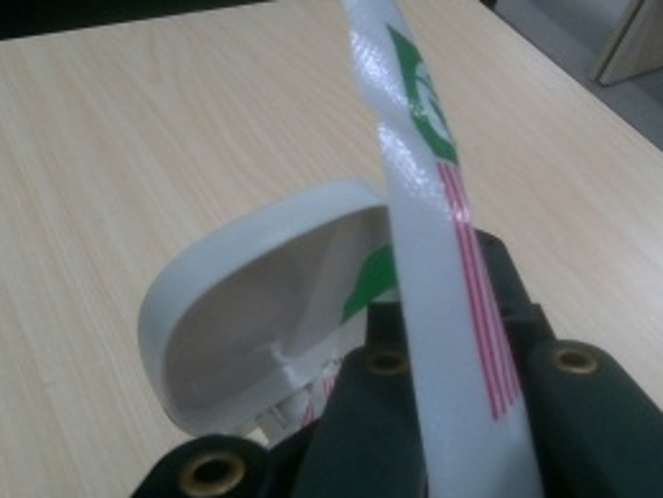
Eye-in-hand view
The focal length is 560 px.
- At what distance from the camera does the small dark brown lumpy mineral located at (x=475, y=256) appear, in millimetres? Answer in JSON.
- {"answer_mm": null}
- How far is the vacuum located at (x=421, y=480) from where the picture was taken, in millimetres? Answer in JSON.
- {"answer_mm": null}
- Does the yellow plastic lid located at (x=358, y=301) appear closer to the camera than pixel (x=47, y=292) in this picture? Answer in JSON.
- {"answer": null}
